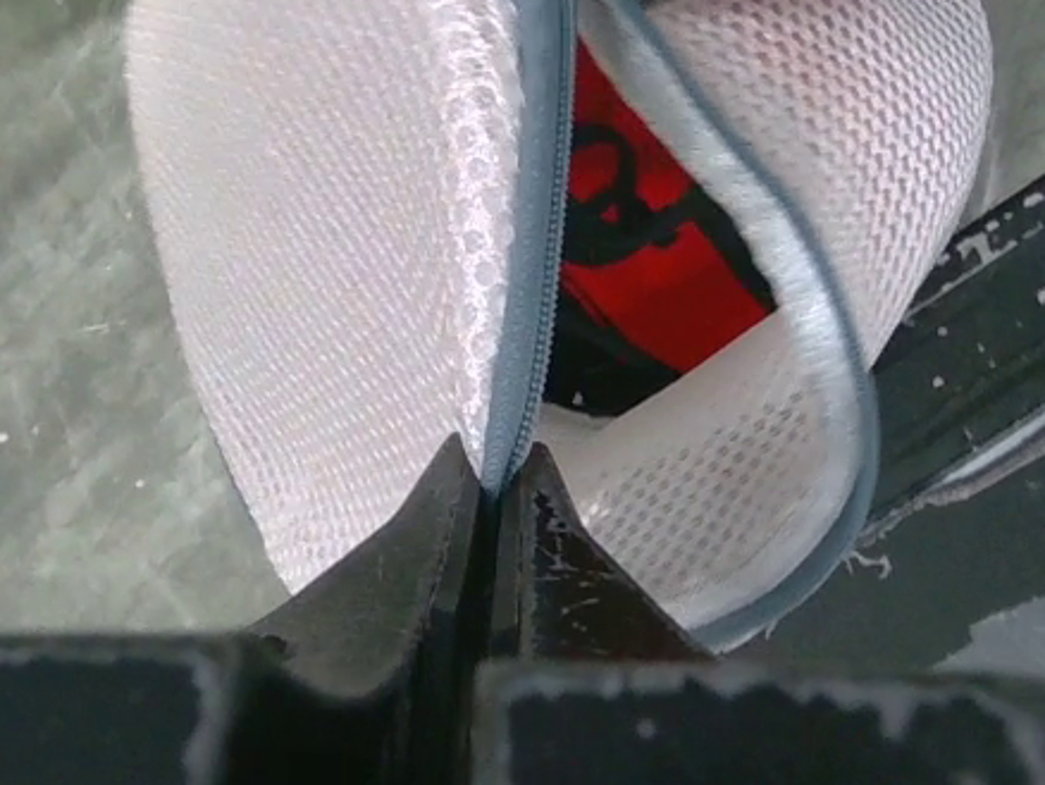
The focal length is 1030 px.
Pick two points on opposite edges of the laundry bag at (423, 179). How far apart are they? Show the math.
Physical span ≈ 15.2 cm
Edge pixels: (137, 134), (930, 261)
Apparent span = sqrt((930 - 137)^2 + (261 - 134)^2) = 803 px
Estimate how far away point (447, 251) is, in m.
0.142
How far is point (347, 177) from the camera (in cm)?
16.0
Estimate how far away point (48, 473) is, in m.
0.324
